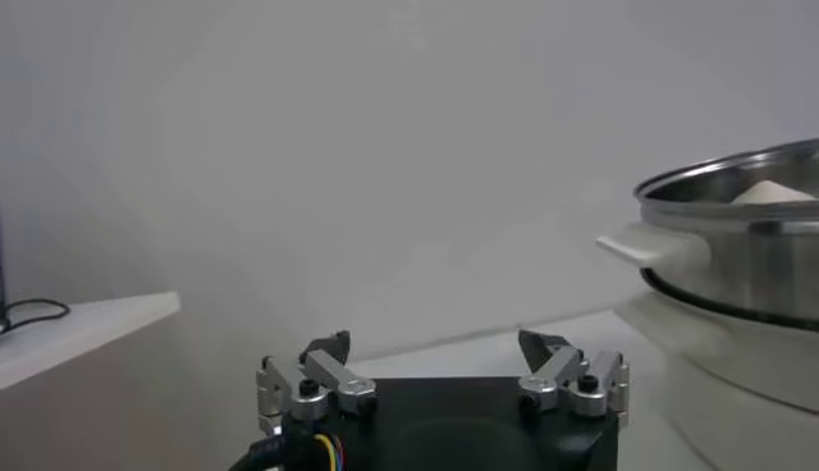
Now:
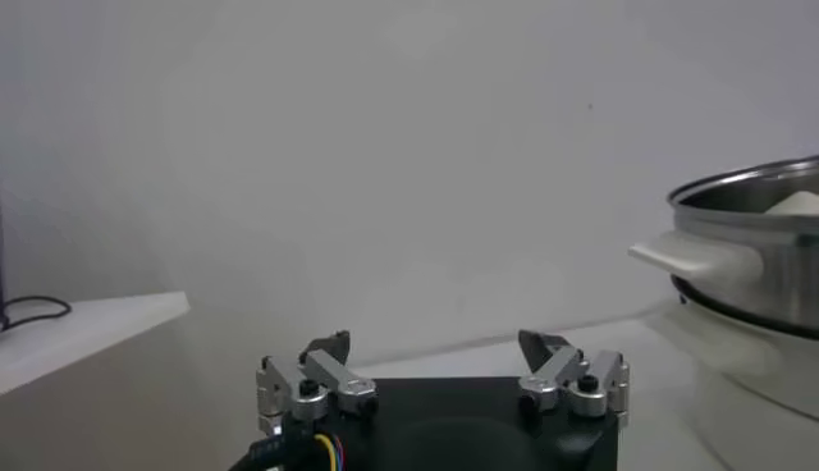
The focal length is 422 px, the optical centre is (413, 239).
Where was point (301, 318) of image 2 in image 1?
[294, 315]
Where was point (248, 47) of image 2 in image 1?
[235, 52]
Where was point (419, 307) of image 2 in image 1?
[408, 302]
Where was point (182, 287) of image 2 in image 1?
[176, 286]
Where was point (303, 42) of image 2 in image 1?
[289, 46]
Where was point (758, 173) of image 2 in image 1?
[720, 165]
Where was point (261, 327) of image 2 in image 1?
[255, 324]
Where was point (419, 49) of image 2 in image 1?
[401, 50]
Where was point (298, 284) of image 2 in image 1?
[290, 282]
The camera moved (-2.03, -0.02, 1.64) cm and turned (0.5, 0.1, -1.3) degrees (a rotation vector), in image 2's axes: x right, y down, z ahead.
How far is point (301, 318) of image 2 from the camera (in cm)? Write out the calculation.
In image 1: (294, 315)
Lens distortion: small
Corrected for the turn = (294, 315) rotated by (-0.5, -0.1, 1.3) degrees = (291, 316)
Disparity in x = 291 - 301 = -10 px
Pixels from centre = 291 - 413 = -122 px
Depth = (focal length × move right - pixels from centre × move ahead) / disparity = (422 × (-2.03) - (-122) × 1.64) / (-10) = (-856.66 - (-200.08)) / (-10) = -656.58 / (-10) = 65.7 cm
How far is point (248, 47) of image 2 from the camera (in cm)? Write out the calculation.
In image 1: (235, 52)
Lens distortion: small
Corrected for the turn = (235, 52) rotated by (-0.5, -0.1, 1.3) degrees = (239, 52)
Disparity in x = 239 - 248 = -9 px, too small to triangulate
Depth ≈ 58.8 cm
